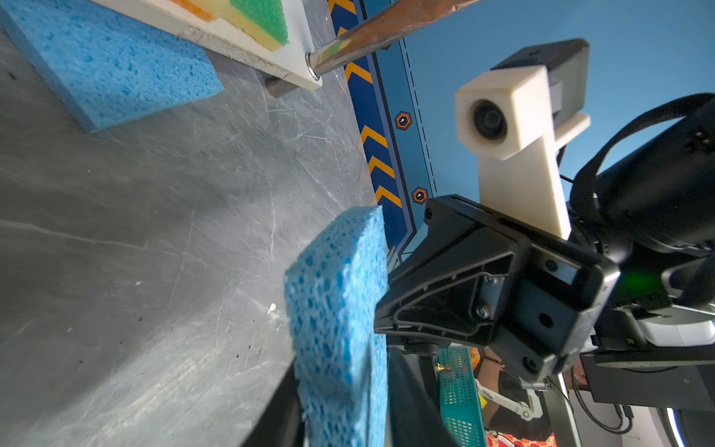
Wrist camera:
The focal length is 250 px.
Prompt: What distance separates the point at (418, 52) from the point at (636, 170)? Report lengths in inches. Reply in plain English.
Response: About 23.8 inches, straight-line.

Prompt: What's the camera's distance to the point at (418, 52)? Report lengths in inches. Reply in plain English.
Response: I'd say 24.6 inches.

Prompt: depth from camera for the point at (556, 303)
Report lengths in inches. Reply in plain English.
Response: That's 4.9 inches.

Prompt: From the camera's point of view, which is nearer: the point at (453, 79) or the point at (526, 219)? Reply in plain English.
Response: That would be the point at (526, 219).

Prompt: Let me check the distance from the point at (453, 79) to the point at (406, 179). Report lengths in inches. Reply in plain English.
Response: Just about 10.0 inches.

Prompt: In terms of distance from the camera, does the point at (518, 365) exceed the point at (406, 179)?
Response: no

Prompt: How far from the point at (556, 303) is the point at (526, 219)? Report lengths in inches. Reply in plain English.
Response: Close to 1.7 inches.

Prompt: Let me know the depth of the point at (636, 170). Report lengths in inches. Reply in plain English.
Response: It's about 5.7 inches away.

